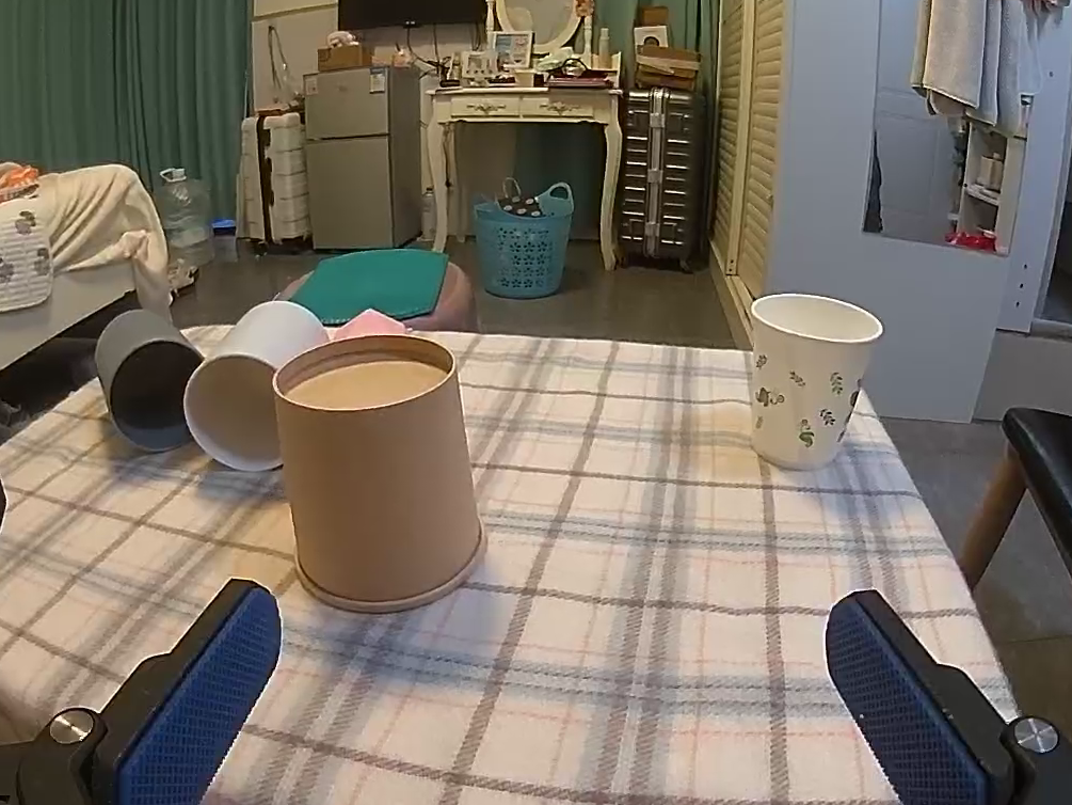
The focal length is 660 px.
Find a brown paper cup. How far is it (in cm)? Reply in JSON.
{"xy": [370, 410], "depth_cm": 22.0}
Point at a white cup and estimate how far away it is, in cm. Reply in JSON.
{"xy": [809, 343], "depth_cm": 30.7}
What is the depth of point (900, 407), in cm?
145.1
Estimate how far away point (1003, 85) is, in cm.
103.6
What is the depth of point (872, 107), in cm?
116.5
